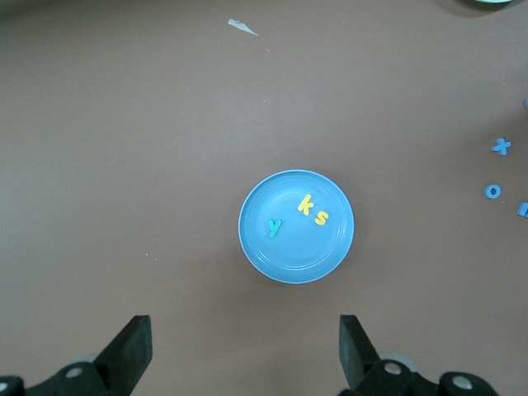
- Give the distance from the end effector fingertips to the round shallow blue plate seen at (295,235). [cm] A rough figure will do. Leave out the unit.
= 40
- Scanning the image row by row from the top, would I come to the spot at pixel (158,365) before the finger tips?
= no
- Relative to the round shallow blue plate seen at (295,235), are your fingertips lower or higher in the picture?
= lower
